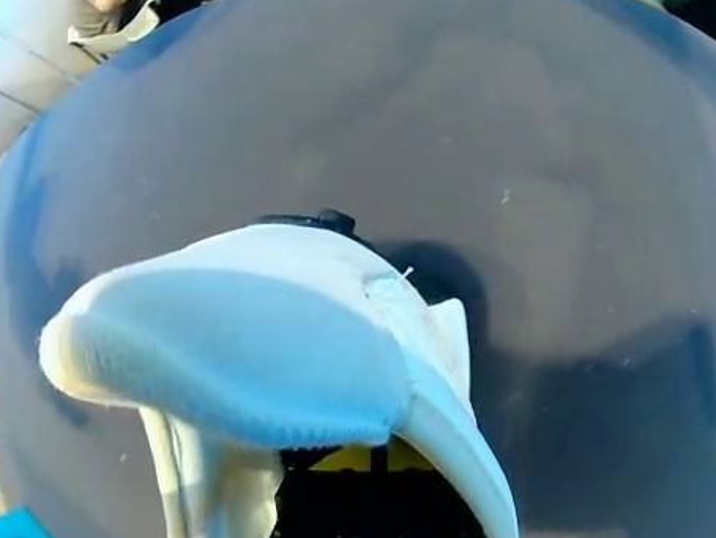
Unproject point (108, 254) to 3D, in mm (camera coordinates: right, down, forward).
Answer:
(-177, -16, 188)

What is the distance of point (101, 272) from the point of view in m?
0.188

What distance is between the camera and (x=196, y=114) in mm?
188

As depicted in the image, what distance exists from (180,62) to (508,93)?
0.812 ft

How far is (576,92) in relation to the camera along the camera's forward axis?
0.445 ft

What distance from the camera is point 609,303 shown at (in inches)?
4.56

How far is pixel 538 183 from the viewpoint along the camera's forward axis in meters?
0.133

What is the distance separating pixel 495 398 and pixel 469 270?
55mm

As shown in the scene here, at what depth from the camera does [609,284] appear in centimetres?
11.7

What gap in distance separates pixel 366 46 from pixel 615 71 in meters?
0.155

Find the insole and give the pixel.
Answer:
[235, 354]

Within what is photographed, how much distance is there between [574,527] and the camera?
3.82 inches

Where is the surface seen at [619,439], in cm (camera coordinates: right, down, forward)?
(11.9, 7.4, 10.2)

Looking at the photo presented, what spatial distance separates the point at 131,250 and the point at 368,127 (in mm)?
163

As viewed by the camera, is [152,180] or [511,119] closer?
[511,119]

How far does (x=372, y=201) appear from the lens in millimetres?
148

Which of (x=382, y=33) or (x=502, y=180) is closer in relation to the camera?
(x=502, y=180)
